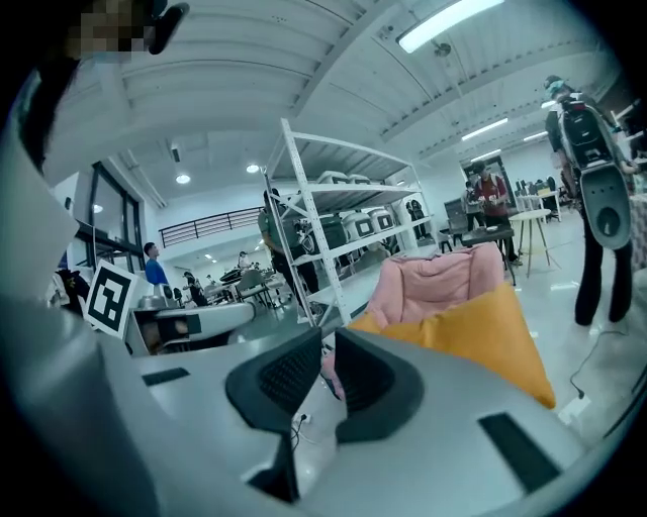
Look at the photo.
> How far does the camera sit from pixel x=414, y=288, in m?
That's 0.737m.
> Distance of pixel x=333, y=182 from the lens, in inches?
Around 47.7in.
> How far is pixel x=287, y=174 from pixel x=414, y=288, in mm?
Roughly 1429mm.
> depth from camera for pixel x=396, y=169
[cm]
It's about 199.0cm away.
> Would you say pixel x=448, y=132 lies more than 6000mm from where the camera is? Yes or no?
No
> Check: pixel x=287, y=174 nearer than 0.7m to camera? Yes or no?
No
